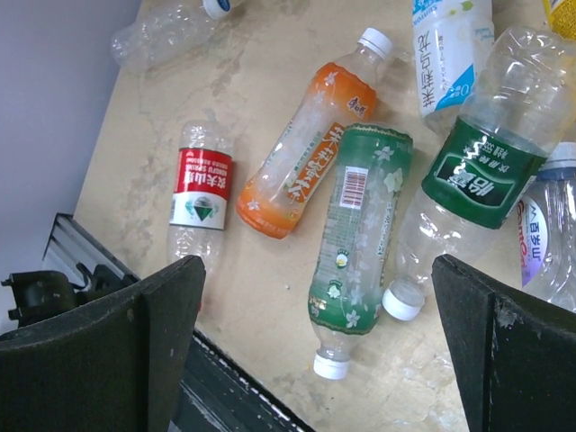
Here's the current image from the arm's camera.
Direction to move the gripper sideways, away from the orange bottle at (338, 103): left.
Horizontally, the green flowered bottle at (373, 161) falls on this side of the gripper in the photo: right
